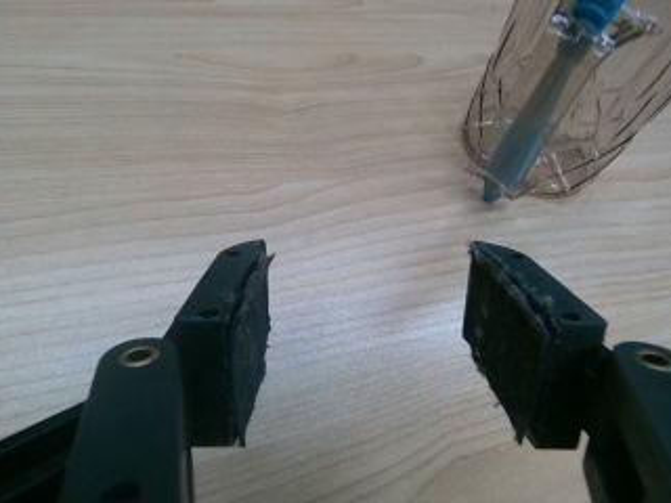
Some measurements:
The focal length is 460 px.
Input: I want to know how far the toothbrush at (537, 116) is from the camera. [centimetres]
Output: 16.3 centimetres
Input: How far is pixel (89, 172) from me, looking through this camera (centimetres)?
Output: 17.9 centimetres
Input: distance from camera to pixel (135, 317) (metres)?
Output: 0.149 metres
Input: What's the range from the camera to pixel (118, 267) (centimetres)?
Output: 15.8 centimetres
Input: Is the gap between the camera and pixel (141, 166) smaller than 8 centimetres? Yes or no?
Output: No
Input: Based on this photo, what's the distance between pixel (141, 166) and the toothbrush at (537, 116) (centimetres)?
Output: 15.4 centimetres
